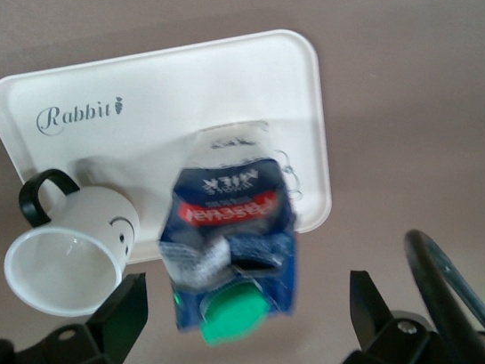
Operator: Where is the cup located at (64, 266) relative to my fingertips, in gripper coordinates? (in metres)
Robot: It's 0.192 m left, 0.074 m down and 0.169 m forward.
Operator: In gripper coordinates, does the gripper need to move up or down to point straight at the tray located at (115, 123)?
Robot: It's up.
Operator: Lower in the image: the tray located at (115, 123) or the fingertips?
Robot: In the image, the fingertips appear lower than the tray located at (115, 123).
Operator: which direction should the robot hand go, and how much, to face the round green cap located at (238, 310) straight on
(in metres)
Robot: Correction is 0.005 m left and 0.019 m down.
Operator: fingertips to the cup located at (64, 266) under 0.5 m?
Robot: yes
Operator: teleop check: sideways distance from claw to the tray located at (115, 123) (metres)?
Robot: Approximately 0.141 m left.
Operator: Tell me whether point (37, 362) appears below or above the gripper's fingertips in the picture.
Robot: Point (37, 362) appears below the gripper's fingertips in the picture.
